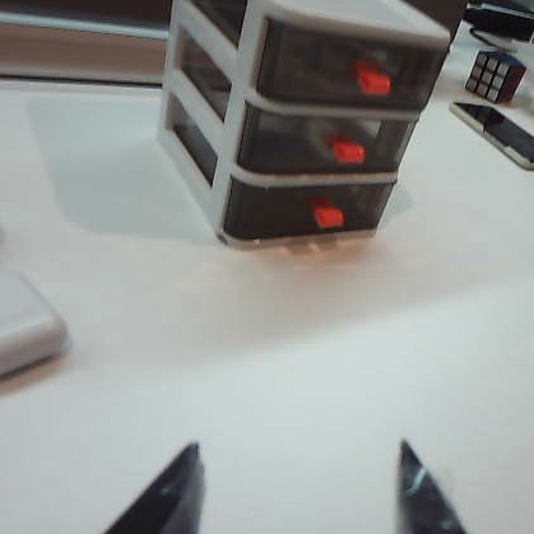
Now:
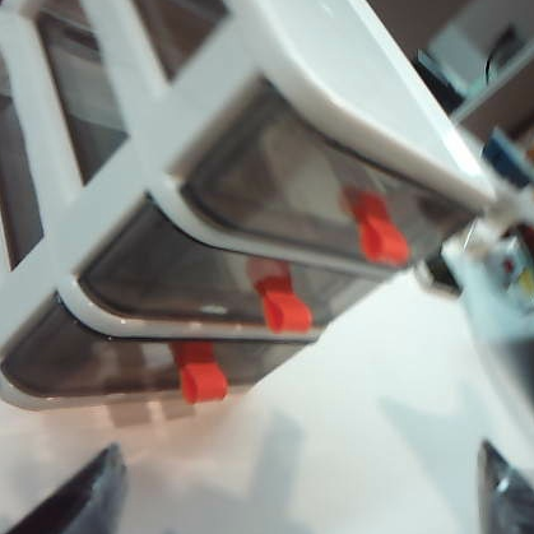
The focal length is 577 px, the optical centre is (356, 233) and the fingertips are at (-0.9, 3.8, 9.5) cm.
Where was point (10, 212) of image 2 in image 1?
[202, 164]
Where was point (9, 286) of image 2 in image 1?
[213, 193]
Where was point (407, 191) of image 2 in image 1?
[381, 50]
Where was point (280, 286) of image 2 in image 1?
[341, 139]
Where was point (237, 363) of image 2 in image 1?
[349, 208]
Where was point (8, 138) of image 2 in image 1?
[191, 136]
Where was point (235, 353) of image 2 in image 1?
[342, 199]
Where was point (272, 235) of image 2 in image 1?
[314, 99]
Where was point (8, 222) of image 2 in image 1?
[202, 169]
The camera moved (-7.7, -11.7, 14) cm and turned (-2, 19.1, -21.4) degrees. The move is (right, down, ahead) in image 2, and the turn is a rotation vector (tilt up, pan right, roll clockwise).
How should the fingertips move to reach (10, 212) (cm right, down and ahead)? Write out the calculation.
Match in image 1: (202, 164)
Lens distortion: small
Without the rotation = (202, 164) rotated by (2, -19.1, 21.4) degrees = (18, 32)
Parallax in y = 32 - 212 = -180 px
Pixels from centre = 32 - 233 = -201 px
Depth = (focal length * move down - pixels from centre * move ahead) / parallax = (577 * (-11.7) - (-201) * 14) / (-180) = (-6750.9 - (-2814)) / (-180) = -3936.9 / (-180) = 21.9 cm
Right of the camera = (x - centre x) * depth / focal length = (10 - 356) * 21.9 / 577 = -13.1 cm
Down from the camera = (y - centre y) * depth / focal length = (212 - 233) * 21.9 / 577 = -0.8 cm
Offset = (right, down, depth) - fingertips = (-13.1, -0.8, 21.9) - (-0.9, 3.8, 9.5) = (-12.2, -4.6, 12.4) cm
Would the fingertips close on that exact spot? no
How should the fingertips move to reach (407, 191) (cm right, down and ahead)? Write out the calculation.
Match in image 1: (381, 50)
Lens distortion: small
Without the rotation = (381, 50) rotated by (2, -19.1, 21.4) degrees = (261, 10)
Parallax in y = 10 - 191 = -181 px
Pixels from centre = 10 - 233 = -223 px
Depth = (focal length * move down - pixels from centre * move ahead) / parallax = (577 * (-11.7) - (-223) * 14) / (-181) = (-6750.9 - (-3122)) / (-181) = -3628.9 / (-181) = 20.0 cm
Right of the camera = (x - centre x) * depth / focal length = (407 - 356) * 20.0 / 577 = 1.8 cm
Down from the camera = (y - centre y) * depth / focal length = (191 - 233) * 20.0 / 577 = -1.5 cm
Offset = (right, down, depth) - fingertips = (1.8, -1.5, 20.0) - (-0.9, 3.8, 9.5) = (2.7, -5.3, 10.5) cm
Would the fingertips close on that exact spot? no
